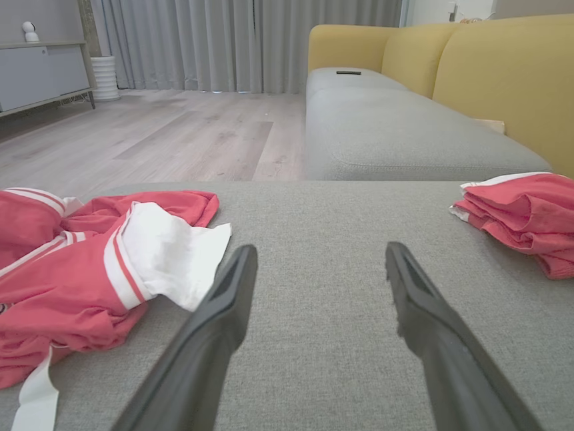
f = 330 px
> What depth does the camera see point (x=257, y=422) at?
191 millimetres.
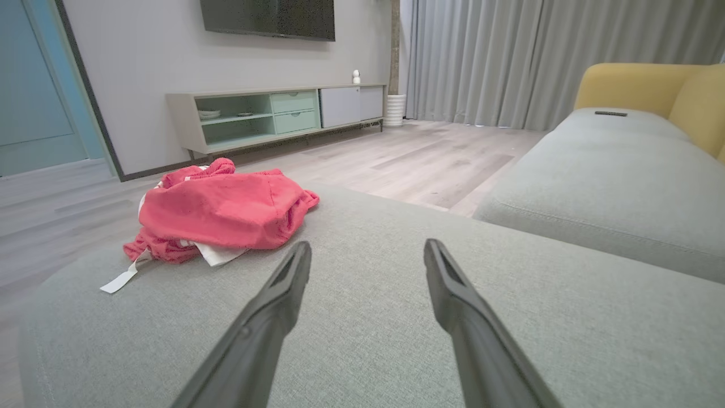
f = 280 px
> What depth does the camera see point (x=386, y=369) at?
199 millimetres.
